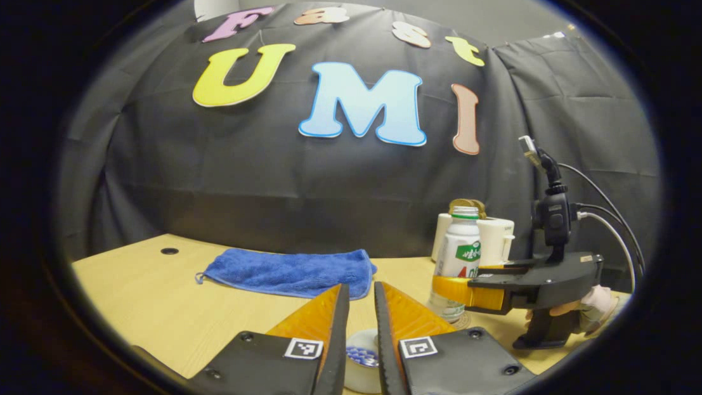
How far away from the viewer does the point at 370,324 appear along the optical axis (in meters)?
0.274

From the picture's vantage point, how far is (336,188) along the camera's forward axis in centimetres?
61.1

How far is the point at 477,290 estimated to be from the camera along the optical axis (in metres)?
0.174

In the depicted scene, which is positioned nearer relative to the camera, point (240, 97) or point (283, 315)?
point (283, 315)

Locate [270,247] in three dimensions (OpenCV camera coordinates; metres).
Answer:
(-0.257, 0.179, 0.598)

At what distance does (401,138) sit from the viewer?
0.627 meters

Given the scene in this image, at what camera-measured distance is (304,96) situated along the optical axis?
1.911 ft

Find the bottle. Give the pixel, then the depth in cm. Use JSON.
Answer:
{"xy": [461, 246], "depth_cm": 20.7}

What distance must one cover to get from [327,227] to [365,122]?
15.38 inches

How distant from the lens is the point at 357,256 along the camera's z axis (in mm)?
527

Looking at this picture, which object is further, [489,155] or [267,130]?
[489,155]

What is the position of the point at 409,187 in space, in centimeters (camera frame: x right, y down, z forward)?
(18.8, -3.5, 64.6)

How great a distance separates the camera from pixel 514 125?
0.649 meters

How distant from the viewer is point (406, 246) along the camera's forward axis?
2.169 feet

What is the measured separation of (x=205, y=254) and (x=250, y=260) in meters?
0.188

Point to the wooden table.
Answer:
(204, 319)

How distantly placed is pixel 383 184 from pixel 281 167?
0.318 meters

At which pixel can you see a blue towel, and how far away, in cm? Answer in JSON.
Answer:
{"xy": [293, 272], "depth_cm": 40.5}

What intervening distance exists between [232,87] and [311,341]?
0.759 metres

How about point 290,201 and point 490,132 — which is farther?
point 490,132
